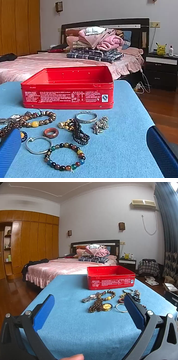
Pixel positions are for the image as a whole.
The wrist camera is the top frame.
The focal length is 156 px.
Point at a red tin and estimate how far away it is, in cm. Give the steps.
Position in the image: (67, 91)
Edge pixels: (21, 87), (114, 87)
Span in pixels = 114 - 21 = 93 px
Real span ≈ 24.0 cm
Distance from the camera = focal length · real span / span in pixels = 156 · 24.0 / 93 = 40.3 cm
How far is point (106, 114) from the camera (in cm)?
36.4
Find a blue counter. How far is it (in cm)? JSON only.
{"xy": [109, 176], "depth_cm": 18.2}
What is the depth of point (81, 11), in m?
3.018
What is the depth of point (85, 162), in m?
0.213
